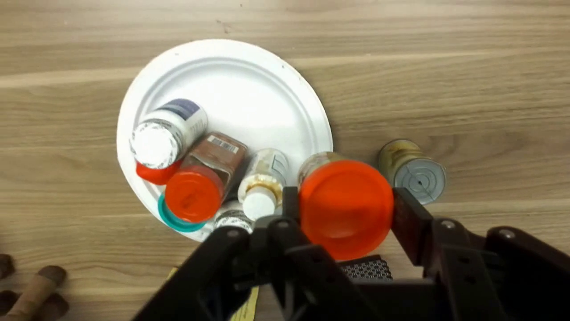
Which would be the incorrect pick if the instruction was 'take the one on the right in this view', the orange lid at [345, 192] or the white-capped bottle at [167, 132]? the white-capped bottle
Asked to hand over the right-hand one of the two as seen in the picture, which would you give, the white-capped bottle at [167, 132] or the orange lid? the orange lid
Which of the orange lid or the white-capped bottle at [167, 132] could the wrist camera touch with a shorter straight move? the orange lid
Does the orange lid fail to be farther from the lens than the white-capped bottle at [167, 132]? yes
